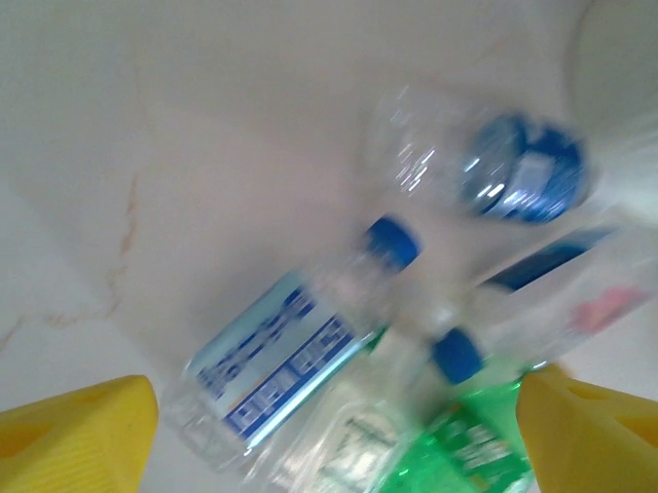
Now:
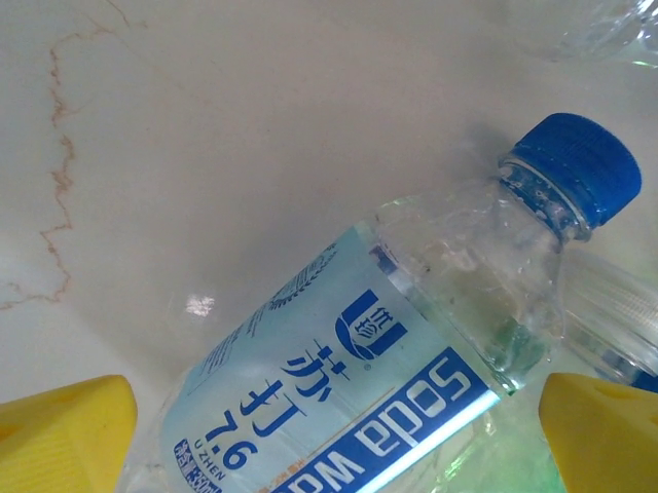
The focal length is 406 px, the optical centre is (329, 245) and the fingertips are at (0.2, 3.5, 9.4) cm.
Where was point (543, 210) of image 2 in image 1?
[378, 259]
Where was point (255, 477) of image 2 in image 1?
[240, 385]
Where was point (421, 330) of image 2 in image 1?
[323, 304]
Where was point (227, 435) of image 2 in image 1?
[227, 363]
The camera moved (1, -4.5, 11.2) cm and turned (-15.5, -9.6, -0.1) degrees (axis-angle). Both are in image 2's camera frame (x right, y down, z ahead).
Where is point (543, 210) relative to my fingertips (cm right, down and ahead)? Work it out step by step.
In image 1: (378, 259)
Lens distortion: small
With the camera's turn undone = (378, 259) rotated by (15.5, 9.6, 0.1) degrees = (452, 146)
Disparity in x = 452 - 543 = -91 px
Pixels from centre = 452 - 329 = 123 px
Depth = (focal length · move right - pixels from centre · move ahead) / disparity = (406 · 1 - 123 · 11.2) / (-91) = (406 - 1377.6) / (-91) = -971.6 / (-91) = 10.7 cm
Right of the camera = (x - centre x) · depth / focal length = (543 - 329) · 10.7 / 406 = 5.6 cm
Down from the camera = (y - centre y) · depth / focal length = (210 - 245) · 10.7 / 406 = -0.9 cm
From the fingertips = (right, down, depth) - fingertips = (5.6, -0.9, 10.7) - (0.2, 3.5, 9.4) = (5.4, -4.4, 1.3) cm
Between the fingers? no
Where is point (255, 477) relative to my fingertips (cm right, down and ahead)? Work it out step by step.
In image 1: (240, 385)
Lens distortion: small
With the camera's turn undone = (240, 385) rotated by (15.5, 9.6, 0.1) degrees = (312, 268)
Disparity in y = 268 - 477 = -209 px
Pixels from centre = 268 - 245 = 23 px
Depth = (focal length · move down - pixels from centre · move ahead) / disparity = (406 · (-4.5) - 23 · 11.2) / (-209) = (-1827 - 257.6) / (-209) = -2084.6 / (-209) = 10.0 cm
Right of the camera = (x - centre x) · depth / focal length = (255 - 329) · 10.0 / 406 = -1.8 cm
Down from the camera = (y - centre y) · depth / focal length = (477 - 245) · 10.0 / 406 = 5.7 cm
From the fingertips = (right, down, depth) - fingertips = (-1.8, 5.7, 10.0) - (0.2, 3.5, 9.4) = (-2.0, 2.2, 0.6) cm
Between the fingers? no
